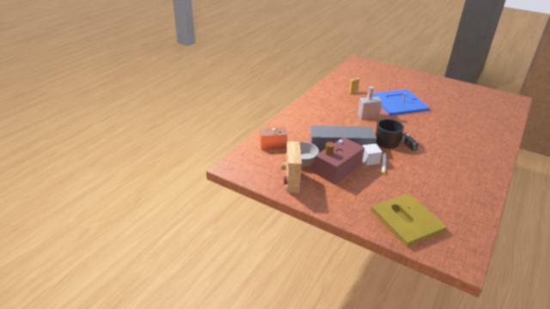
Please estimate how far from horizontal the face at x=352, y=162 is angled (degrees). 89
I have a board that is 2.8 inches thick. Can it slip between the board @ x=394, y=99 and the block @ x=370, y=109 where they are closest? no
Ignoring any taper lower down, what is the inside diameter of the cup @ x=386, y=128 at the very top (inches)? 2.7
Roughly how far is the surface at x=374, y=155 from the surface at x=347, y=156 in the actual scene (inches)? 3.9
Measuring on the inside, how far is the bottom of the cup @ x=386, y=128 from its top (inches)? 2.1
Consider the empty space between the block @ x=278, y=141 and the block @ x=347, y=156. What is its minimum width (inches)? 5.0
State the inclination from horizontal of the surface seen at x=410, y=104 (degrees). 0
